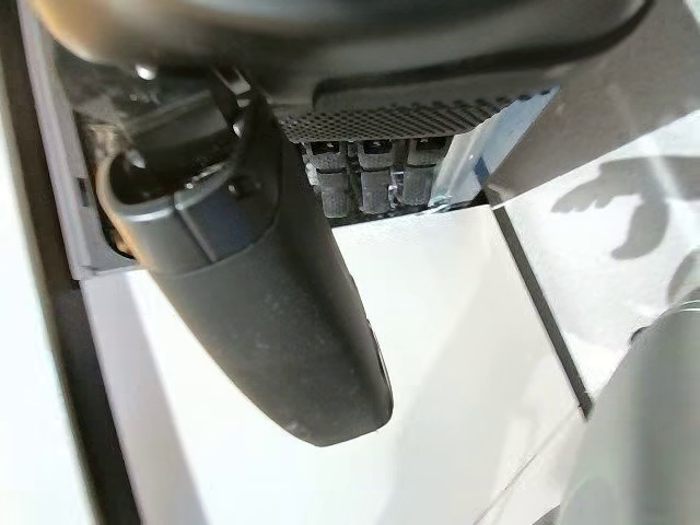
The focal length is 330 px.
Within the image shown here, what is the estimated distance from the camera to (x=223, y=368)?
72 mm

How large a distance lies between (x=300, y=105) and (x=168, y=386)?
0.335 m

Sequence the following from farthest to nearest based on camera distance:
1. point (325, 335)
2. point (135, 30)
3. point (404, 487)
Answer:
point (404, 487)
point (325, 335)
point (135, 30)

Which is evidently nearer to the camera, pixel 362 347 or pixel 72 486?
pixel 362 347

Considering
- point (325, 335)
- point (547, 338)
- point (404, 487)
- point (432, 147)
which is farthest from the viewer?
point (547, 338)

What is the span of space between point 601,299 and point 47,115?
948 millimetres

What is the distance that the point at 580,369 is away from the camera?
2.476ft

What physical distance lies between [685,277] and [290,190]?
824 mm

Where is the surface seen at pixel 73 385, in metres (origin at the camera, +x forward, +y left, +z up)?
(0.269, 0.225, -0.091)

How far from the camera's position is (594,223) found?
685 millimetres

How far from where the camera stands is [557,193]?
28.59 inches

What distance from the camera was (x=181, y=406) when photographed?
1.039ft

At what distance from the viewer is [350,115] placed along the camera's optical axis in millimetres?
71

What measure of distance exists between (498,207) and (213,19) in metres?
0.883

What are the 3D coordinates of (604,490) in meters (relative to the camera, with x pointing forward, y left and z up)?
(0.155, -0.121, -0.103)

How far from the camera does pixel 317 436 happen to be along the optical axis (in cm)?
9.2

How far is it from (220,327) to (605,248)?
0.830m

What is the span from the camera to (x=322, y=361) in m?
0.073

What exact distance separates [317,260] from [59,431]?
312 millimetres

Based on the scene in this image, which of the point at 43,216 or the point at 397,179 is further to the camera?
the point at 43,216

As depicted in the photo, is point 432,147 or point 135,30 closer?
point 135,30

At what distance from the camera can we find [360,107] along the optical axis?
6.6cm

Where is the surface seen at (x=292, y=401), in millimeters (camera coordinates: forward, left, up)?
(79, 14, -31)
